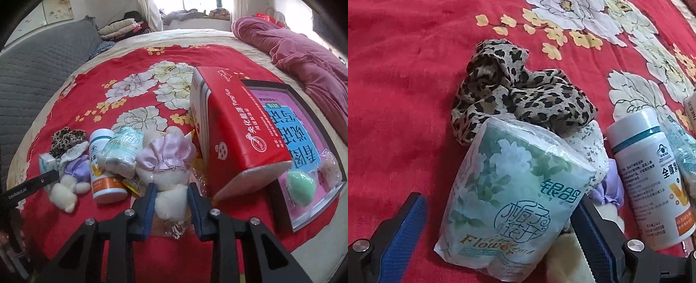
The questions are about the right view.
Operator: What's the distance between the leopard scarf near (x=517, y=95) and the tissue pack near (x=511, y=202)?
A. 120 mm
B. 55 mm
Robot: B.
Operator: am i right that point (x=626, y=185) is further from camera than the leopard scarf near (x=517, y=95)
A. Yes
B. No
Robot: A.
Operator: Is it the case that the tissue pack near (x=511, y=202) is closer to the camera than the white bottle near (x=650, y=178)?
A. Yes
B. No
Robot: A.
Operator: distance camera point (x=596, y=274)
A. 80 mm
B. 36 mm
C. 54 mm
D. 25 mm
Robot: A.
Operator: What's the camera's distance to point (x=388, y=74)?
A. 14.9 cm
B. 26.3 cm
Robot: A.
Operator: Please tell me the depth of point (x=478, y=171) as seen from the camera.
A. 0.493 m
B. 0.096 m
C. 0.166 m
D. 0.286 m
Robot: B.
